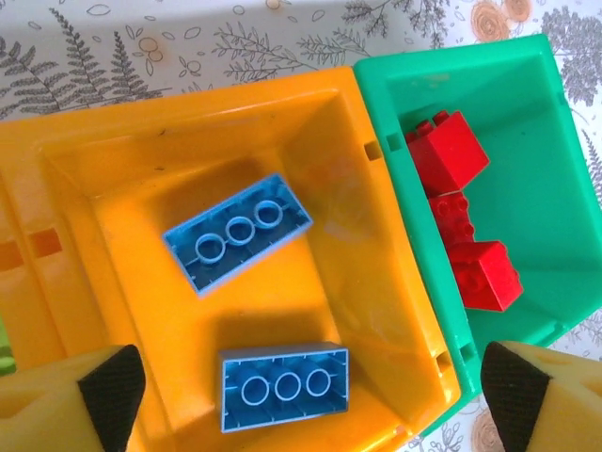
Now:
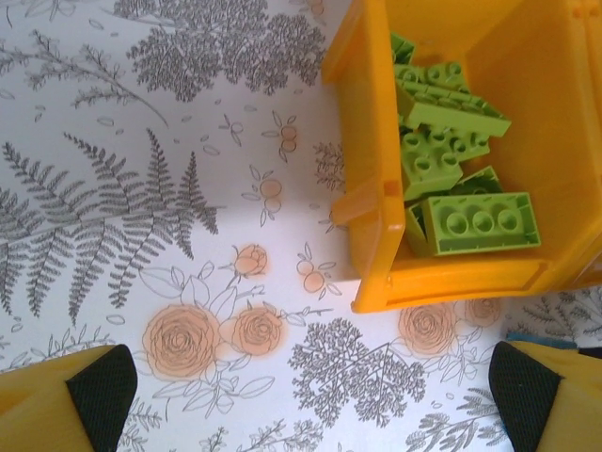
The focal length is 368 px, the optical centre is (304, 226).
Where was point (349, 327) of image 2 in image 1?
out of view
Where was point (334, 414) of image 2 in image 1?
out of view
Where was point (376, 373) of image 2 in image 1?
out of view
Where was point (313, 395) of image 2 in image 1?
out of view
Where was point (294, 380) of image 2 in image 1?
out of view
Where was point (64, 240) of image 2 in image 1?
out of view
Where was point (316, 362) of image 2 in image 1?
out of view
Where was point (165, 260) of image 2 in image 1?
out of view
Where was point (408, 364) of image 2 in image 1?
out of view
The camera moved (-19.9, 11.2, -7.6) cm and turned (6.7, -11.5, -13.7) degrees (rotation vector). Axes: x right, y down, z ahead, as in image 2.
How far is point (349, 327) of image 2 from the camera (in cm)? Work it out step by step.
Same point in image 1: out of view, so can't triangulate
Depth by eye ~ 21.9 cm
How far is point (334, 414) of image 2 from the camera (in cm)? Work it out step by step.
Same point in image 1: out of view, so can't triangulate
Depth by eye ~ 21.0 cm
